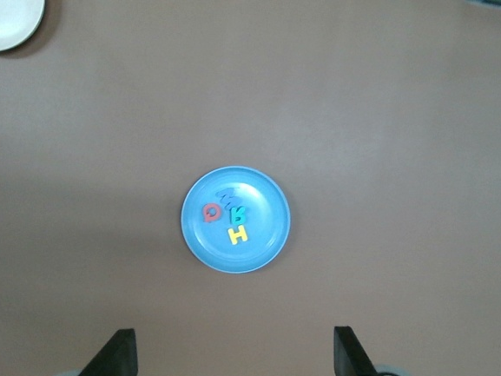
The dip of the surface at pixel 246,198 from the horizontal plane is 1°.
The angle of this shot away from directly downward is 3°.
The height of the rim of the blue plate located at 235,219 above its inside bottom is 15 mm.
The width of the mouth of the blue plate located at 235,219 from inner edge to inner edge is 184 mm.
